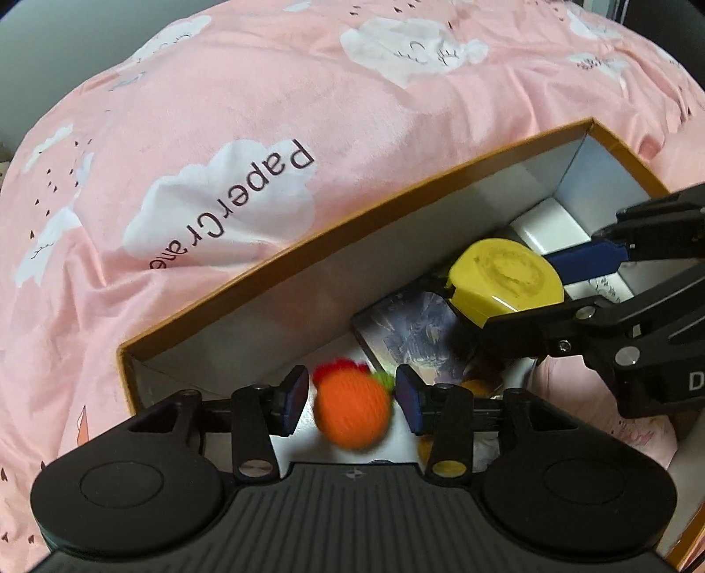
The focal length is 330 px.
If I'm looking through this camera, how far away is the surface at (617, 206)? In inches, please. about 6.9 in
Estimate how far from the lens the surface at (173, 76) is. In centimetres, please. about 25.2 cm
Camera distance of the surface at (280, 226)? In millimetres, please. about 251 mm
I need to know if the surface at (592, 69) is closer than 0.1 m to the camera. no
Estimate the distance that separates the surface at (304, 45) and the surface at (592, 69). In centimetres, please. about 36.1 cm
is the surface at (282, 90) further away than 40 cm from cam no
